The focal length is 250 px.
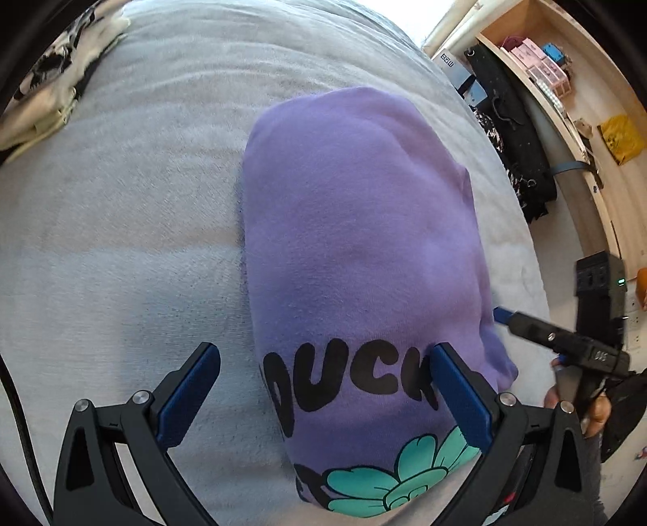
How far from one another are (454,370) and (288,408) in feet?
0.250

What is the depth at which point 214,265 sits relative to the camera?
6.50 inches

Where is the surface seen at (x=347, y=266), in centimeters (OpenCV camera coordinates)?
(1.1, -0.4, 10.6)

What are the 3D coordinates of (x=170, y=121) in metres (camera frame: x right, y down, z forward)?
(-0.145, -0.147, 0.171)

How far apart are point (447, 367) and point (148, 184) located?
230 millimetres

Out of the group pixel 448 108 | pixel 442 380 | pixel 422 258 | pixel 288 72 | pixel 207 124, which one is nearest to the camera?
pixel 442 380

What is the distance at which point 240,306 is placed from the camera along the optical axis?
165mm

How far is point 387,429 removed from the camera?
95mm

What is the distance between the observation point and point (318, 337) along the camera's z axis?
0.103 metres

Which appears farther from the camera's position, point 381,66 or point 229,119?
point 381,66

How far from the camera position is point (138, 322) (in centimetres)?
13.1

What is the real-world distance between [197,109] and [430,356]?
0.920ft

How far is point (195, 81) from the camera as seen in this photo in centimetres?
18.9

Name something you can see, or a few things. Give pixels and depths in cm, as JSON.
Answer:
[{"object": "folded purple sweatshirt", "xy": [360, 243], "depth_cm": 10.8}]

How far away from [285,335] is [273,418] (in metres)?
0.086

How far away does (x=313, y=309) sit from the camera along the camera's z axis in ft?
0.346

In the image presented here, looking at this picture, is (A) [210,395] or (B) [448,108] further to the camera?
(B) [448,108]

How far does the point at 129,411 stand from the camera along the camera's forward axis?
0.176 feet
